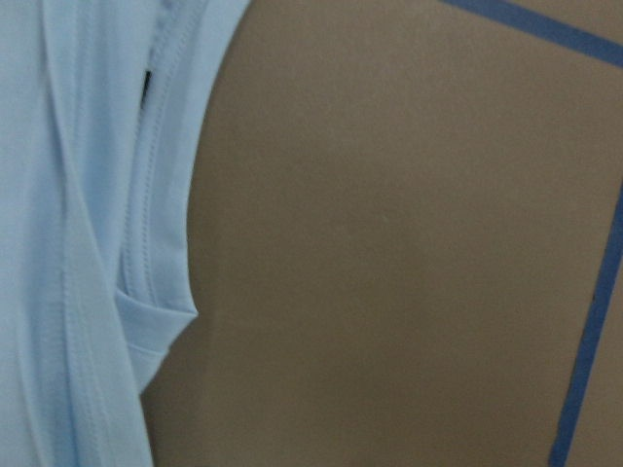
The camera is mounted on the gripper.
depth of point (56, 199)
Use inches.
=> 6.8in.
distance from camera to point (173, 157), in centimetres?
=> Roughly 17.9cm.
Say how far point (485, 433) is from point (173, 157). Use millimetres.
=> About 186mm.
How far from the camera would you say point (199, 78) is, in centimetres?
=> It's roughly 17.9cm from the lens.
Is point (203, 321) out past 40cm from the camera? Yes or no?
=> No
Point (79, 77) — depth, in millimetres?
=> 171mm or so.
